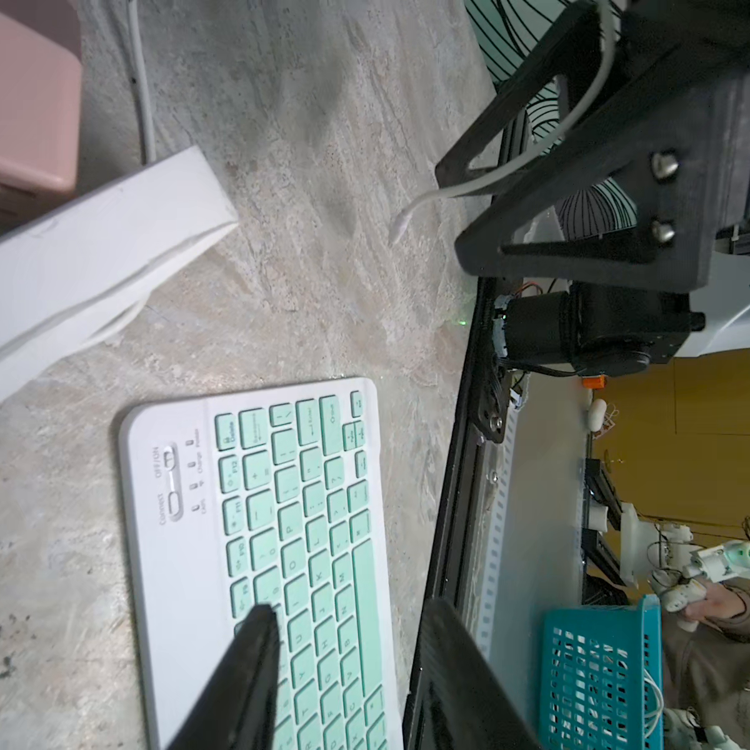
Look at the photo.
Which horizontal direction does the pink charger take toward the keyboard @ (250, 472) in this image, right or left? Right.
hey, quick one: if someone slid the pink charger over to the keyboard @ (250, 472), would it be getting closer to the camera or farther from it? Farther.
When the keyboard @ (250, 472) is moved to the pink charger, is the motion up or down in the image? Up.
